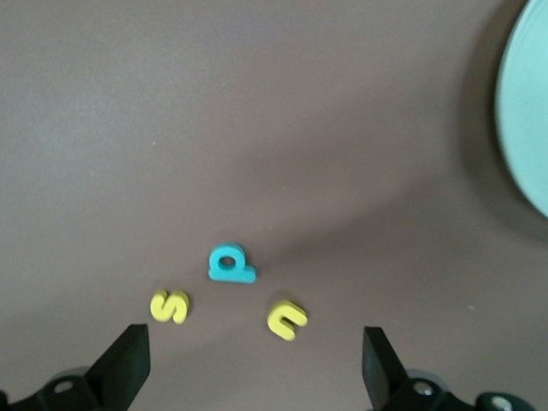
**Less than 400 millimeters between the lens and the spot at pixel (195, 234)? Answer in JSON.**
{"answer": true}

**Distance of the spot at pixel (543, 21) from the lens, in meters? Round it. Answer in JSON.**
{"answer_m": 0.22}

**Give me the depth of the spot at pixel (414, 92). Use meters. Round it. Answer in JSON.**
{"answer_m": 0.23}

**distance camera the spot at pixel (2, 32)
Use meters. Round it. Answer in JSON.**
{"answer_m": 0.22}

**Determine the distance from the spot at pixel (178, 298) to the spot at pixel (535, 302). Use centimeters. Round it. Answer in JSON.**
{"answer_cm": 27}

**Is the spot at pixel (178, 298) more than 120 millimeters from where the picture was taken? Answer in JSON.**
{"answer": true}

